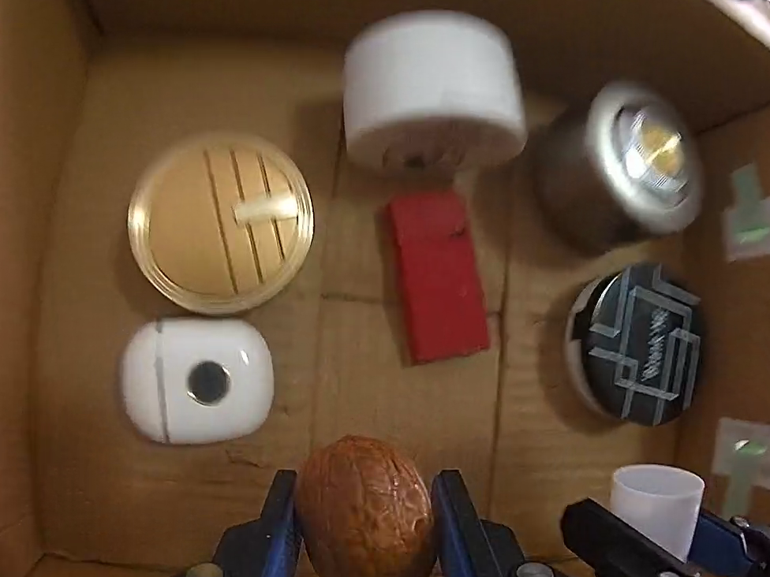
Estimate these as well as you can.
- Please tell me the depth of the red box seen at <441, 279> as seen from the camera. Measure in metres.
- Approx. 0.192 metres
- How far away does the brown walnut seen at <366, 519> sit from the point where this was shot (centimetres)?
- Approx. 9.3 centimetres
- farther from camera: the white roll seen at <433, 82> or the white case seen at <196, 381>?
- The white case
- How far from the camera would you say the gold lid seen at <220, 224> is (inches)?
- Approx. 5.9 inches
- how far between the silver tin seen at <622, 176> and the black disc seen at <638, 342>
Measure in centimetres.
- Approx. 7.3 centimetres
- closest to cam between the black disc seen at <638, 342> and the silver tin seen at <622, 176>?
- The silver tin
